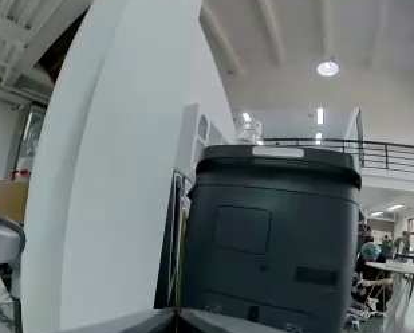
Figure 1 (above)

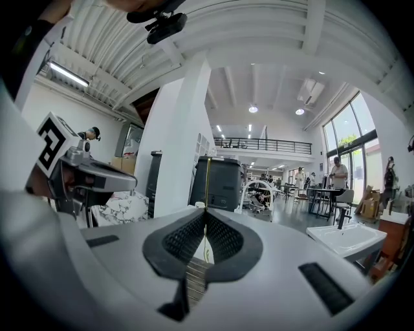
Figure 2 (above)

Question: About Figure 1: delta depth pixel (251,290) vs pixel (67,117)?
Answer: 16.8 cm, approximately.

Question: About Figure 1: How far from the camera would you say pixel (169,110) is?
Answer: 46.8 cm or so.

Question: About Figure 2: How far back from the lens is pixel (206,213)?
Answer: I'd estimate 10.1 cm.

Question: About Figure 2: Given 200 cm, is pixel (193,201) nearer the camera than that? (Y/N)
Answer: Y

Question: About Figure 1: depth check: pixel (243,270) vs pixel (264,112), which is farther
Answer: Pixel (264,112), it's more distant.

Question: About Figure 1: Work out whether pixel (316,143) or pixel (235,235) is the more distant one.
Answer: Pixel (316,143) is deeper.

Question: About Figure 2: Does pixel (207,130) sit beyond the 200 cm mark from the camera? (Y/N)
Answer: Y

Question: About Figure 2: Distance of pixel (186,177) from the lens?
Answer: The depth is 88.8 cm.

